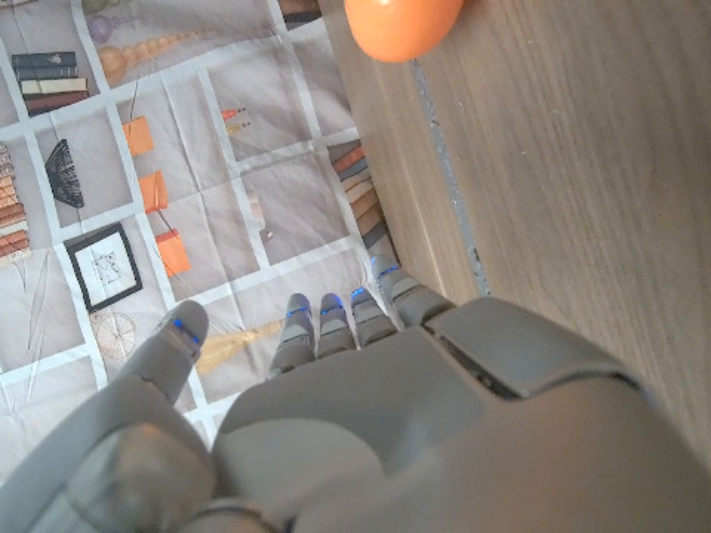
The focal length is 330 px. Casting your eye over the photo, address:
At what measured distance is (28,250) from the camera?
0.47 meters

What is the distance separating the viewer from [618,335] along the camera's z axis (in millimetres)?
181

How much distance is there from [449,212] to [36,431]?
65.4 cm

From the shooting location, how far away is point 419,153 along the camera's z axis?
343 millimetres

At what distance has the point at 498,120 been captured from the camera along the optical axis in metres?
0.22

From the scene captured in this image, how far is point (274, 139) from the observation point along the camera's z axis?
21.20 inches

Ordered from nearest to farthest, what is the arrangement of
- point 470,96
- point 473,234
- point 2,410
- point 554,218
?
point 554,218 < point 470,96 < point 473,234 < point 2,410

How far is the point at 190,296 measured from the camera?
0.49 metres

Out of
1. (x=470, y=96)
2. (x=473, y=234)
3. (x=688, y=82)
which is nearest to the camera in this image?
(x=688, y=82)

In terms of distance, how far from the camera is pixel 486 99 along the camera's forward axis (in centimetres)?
22.3

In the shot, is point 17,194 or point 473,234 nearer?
point 473,234

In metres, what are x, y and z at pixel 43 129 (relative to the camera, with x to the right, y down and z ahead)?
(-0.505, -0.204, 0.489)

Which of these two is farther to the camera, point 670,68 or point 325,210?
point 325,210

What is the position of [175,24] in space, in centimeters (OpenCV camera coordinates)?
(-29.7, -36.5, 52.3)

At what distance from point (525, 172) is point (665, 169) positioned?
0.07 metres

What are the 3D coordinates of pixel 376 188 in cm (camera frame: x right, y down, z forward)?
(3.1, -11.3, 53.6)

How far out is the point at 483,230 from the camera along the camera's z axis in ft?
0.90

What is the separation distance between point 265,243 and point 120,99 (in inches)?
12.84

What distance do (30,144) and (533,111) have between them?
0.69 meters

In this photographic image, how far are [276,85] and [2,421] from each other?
65.0cm

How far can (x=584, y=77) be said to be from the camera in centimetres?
15.7

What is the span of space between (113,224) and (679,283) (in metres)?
0.61

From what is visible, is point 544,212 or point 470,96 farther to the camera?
point 470,96
